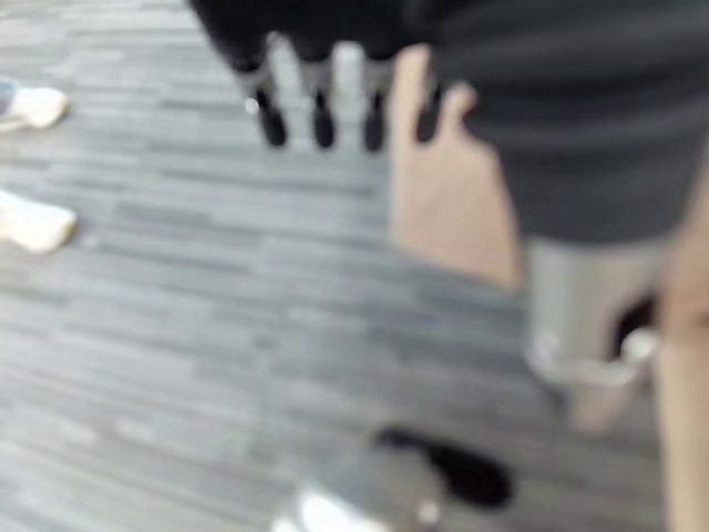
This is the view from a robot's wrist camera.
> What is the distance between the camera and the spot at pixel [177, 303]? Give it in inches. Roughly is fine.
26
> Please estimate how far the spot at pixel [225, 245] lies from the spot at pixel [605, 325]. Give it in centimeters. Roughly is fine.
67
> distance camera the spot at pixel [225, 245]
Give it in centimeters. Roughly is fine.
69
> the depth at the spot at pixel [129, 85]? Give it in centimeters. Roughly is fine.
91
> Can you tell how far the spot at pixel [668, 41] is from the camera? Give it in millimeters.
74
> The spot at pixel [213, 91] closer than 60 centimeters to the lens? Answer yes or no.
no
